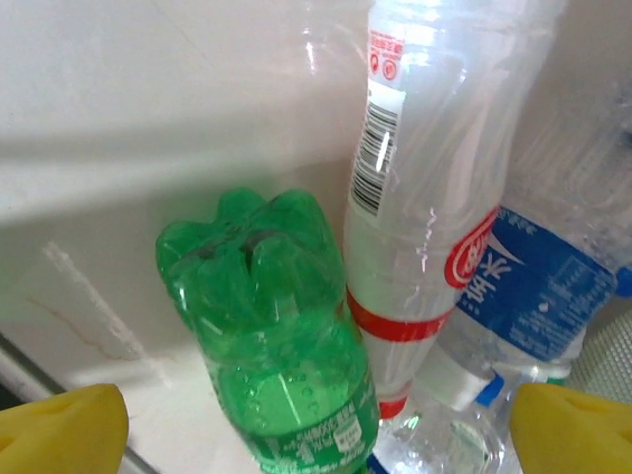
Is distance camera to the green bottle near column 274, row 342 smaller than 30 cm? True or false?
True
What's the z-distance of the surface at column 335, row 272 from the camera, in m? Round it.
~0.14 m
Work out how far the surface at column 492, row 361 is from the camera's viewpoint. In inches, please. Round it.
~8 in
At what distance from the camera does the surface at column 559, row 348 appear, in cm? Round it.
~18 cm
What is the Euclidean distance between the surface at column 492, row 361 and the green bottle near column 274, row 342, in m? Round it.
~0.11 m
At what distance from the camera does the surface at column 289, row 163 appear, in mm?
~168 mm
